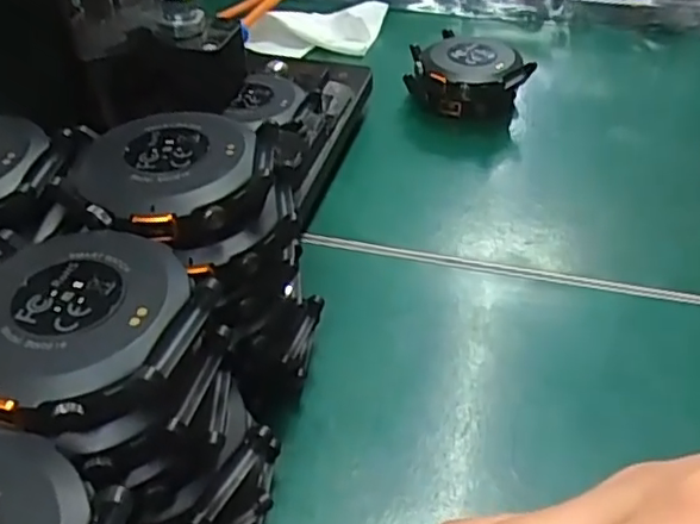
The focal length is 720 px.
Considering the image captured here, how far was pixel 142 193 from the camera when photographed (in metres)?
0.17

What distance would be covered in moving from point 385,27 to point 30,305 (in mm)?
338

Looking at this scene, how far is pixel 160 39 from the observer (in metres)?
0.28

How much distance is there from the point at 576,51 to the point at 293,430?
0.32m

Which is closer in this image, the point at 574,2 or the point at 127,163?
the point at 127,163

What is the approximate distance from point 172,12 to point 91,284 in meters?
0.16

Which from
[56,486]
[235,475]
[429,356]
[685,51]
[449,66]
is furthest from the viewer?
[685,51]

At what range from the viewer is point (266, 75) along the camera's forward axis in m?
0.31

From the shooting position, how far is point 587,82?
1.401ft

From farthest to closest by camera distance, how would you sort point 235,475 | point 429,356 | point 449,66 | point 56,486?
point 449,66 > point 429,356 > point 235,475 > point 56,486

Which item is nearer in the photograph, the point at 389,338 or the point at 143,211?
the point at 143,211

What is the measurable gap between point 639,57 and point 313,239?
0.26 meters

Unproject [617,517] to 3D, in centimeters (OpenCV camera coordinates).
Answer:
(4.9, 4.7, 13.2)

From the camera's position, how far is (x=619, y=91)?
1.365 feet

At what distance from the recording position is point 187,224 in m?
0.17

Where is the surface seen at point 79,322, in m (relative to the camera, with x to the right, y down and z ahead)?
(-0.053, 0.012, 0.140)

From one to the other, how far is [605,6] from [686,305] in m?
0.24

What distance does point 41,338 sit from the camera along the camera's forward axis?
0.14 meters

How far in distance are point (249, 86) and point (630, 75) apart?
242mm

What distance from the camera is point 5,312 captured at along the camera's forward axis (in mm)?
142

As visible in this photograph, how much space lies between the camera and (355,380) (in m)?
0.23

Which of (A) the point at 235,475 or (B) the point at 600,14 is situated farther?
(B) the point at 600,14

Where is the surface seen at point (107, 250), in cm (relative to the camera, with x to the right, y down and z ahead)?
(-5.3, -0.2, 15.7)
